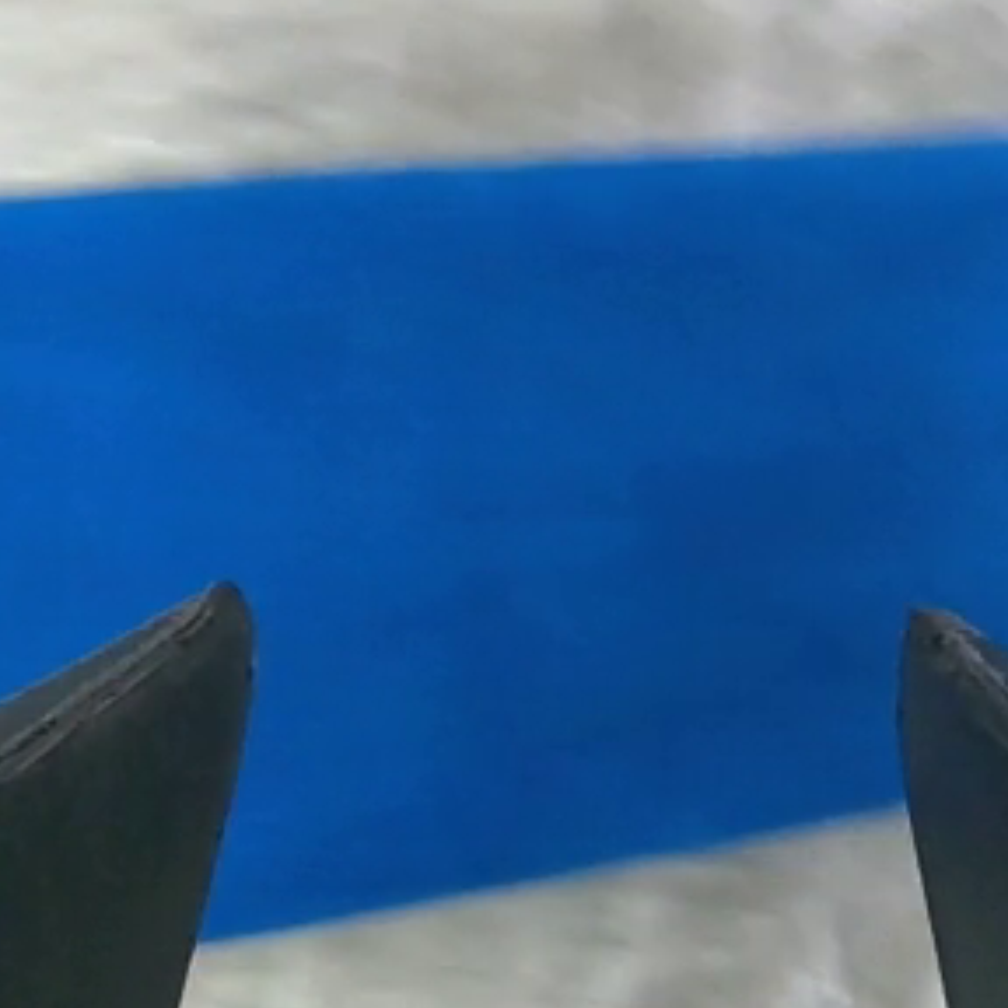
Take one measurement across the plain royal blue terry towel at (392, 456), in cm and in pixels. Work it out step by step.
Real span ≈ 15.2 cm
Opposite edges: (363, 172), (437, 893)
Apparent span = √((437 - 363)² + (893 - 172)²) = 725 px
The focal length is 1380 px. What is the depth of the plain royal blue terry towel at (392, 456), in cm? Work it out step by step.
Distance from the camera = focal length · real span / apparent span = 1380 · 15.2 / 725 = 28.9 cm
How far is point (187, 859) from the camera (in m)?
0.13
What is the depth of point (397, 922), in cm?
29.0
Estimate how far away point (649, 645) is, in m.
0.30
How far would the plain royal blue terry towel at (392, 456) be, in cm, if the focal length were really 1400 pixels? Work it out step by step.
Distance from the camera = focal length · real span / apparent span = 1400 · 15.2 / 725 = 29.4 cm
